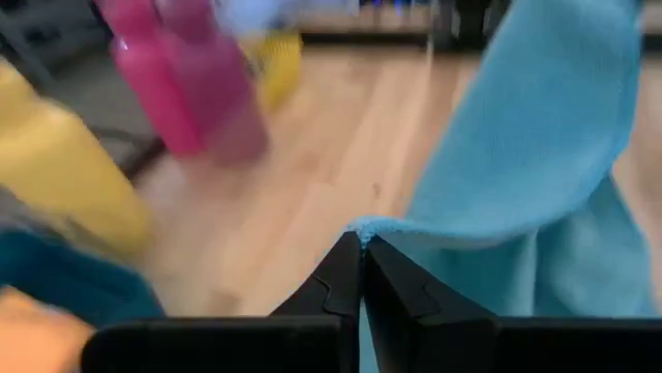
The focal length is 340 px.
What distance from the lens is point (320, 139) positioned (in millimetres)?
429

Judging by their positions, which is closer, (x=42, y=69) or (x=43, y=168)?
(x=43, y=168)

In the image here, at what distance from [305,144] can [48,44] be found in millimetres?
4151

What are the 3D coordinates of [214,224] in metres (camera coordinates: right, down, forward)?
(-0.125, 0.036, 0.352)

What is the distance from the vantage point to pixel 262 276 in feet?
0.987

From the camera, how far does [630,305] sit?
21.8 centimetres

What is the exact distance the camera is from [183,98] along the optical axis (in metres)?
0.381

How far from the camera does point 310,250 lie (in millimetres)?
312

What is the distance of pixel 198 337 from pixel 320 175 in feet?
1.145

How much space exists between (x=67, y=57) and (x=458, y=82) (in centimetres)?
434.1

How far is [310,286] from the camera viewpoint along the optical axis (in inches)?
2.72

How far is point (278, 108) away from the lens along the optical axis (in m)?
0.497

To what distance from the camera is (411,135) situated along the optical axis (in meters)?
0.411

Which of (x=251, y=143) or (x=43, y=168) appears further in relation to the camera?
(x=251, y=143)

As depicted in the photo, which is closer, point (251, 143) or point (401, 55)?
point (251, 143)

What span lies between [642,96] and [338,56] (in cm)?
43.2

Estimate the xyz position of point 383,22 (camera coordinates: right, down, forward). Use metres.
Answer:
(0.095, -0.318, 0.634)

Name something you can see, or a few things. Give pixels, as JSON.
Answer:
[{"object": "cyan cloth", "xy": [364, 228]}]
